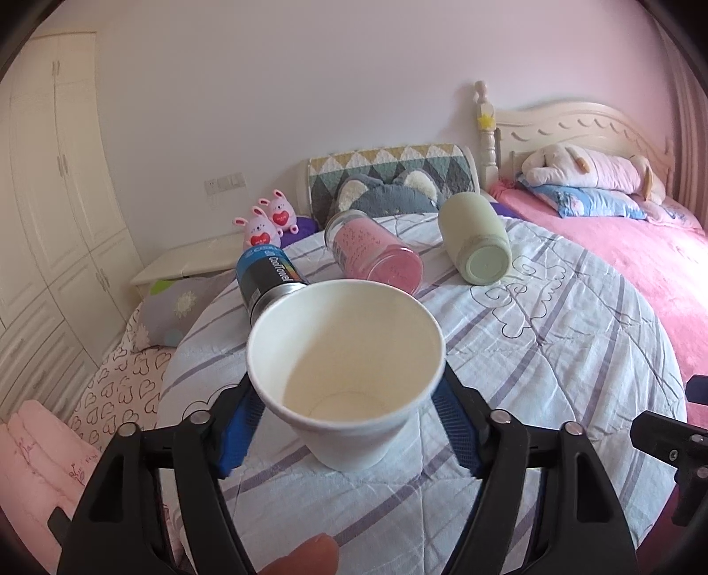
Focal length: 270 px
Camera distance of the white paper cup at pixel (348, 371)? The white paper cup at pixel (348, 371) is at a depth of 14.0 cm.
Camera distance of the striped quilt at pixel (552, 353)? The striped quilt at pixel (552, 353) is at a depth of 17.2 cm.
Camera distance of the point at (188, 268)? The point at (188, 268) is at a depth of 119.7 cm.
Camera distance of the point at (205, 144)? The point at (205, 144) is at a depth of 118.1 cm.
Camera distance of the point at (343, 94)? The point at (343, 94) is at a depth of 101.3 cm.
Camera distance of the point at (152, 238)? The point at (152, 238) is at a depth of 153.4 cm.
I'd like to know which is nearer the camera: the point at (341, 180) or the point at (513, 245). Of the point at (341, 180) and the point at (513, 245), the lower depth value goes to the point at (513, 245).
